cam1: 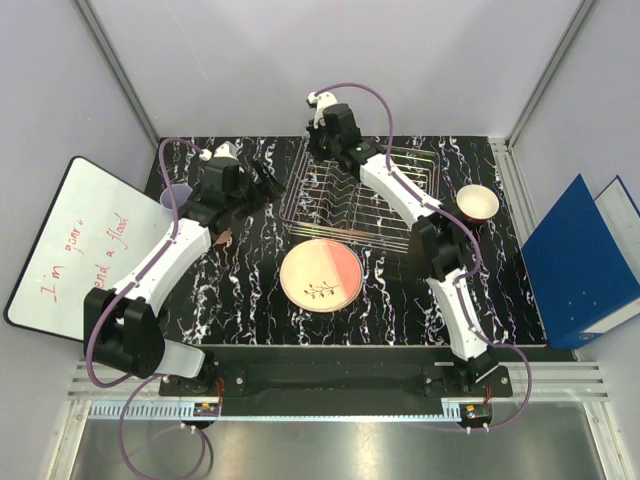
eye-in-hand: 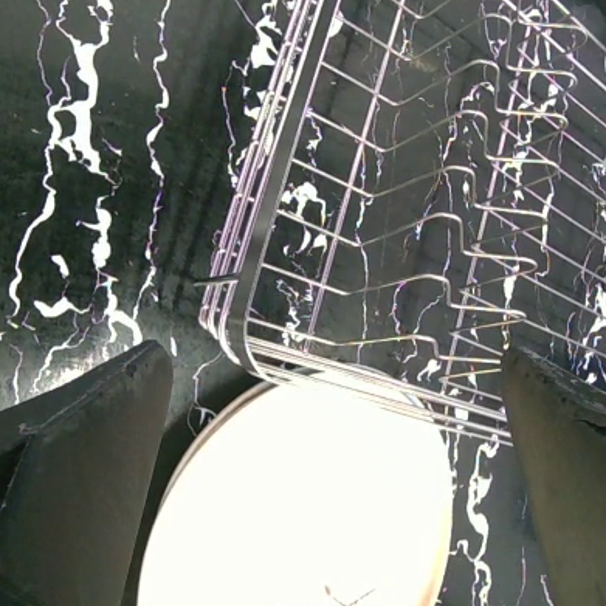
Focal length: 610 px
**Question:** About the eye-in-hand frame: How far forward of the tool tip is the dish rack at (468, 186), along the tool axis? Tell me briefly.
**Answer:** 25.8 cm ahead.

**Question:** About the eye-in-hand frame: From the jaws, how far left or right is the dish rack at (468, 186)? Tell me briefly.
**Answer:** Roughly 9.0 cm right for the dish rack at (468, 186).

